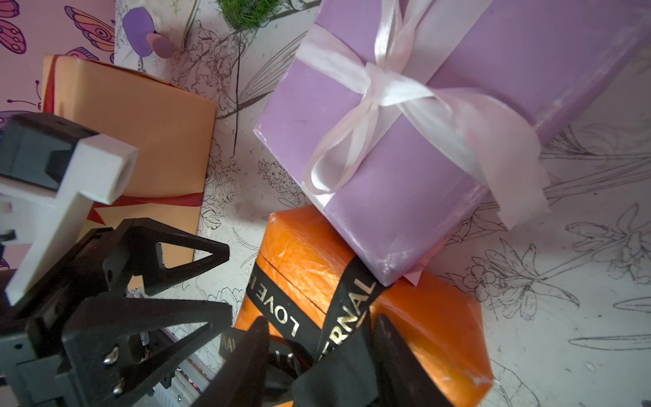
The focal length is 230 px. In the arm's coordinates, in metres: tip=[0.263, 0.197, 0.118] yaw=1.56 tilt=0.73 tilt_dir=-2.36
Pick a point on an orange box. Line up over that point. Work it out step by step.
Orange box: at (433, 316)
Going straight down, the gripper lands at: (351, 304)
Error right in the picture ≈ 0.037 m
Error up in the picture ≈ -0.003 m
Picture right, in the arm's axes = (cos(yaw), sin(yaw)) = (cos(1.56), sin(1.56)) = (0.011, 1.000)
Picture up, in the arm's axes = (-sin(yaw), cos(yaw)) = (-1.000, 0.011)
Move = error right × picture right + error up × picture up = 0.037 × (0.011, 1.000) + (-0.003) × (-1.000, 0.011) = (0.003, 0.037) m
New position = tip + move = (0.263, 0.197) + (0.003, 0.037) = (0.266, 0.234) m
Distance to move = √(0.003² + 0.037²) = 0.037 m
Lined up before moving (within 0.02 m)? 0.037 ≥ 0.02, so no
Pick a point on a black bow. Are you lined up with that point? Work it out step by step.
Black bow: at (334, 378)
Going straight down, the gripper lands at: (351, 304)
Error right in the picture ≈ -0.002 m
Error up in the picture ≈ -0.027 m
Picture right, in the arm's axes = (cos(yaw), sin(yaw)) = (cos(1.56), sin(1.56)) = (0.011, 1.000)
Picture up, in the arm's axes = (-sin(yaw), cos(yaw)) = (-1.000, 0.011)
Move = error right × picture right + error up × picture up = -0.002 × (0.011, 1.000) + (-0.027) × (-1.000, 0.011) = (0.027, -0.002) m
New position = tip + move = (0.263, 0.197) + (0.027, -0.002) = (0.290, 0.195) m
Distance to move = √(0.027² + (-0.002)²) = 0.027 m
Lined up (within 0.02 m)? 0.027 ≥ 0.02, so no
